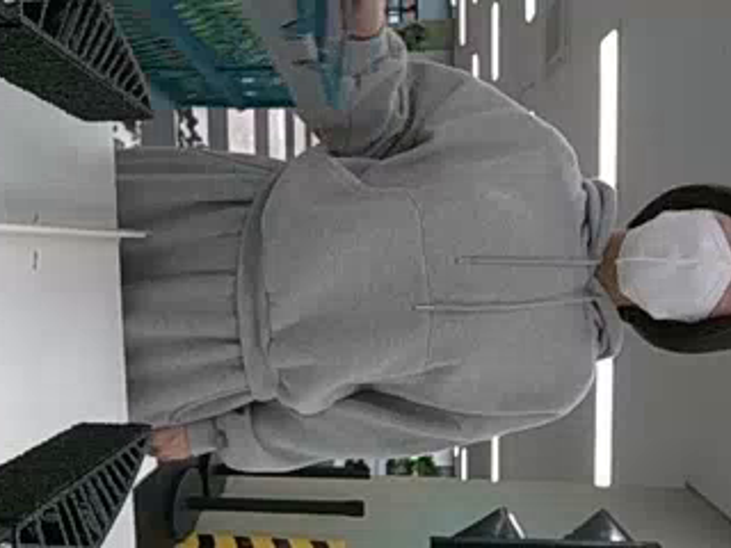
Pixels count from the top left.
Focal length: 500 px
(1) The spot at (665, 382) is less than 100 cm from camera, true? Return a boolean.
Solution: false
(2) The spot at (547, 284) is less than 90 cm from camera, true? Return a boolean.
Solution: true
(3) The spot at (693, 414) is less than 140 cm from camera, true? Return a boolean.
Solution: false
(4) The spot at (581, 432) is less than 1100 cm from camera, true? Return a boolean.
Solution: true
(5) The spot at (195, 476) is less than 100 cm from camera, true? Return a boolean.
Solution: false
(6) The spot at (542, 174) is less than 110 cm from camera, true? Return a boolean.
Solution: true
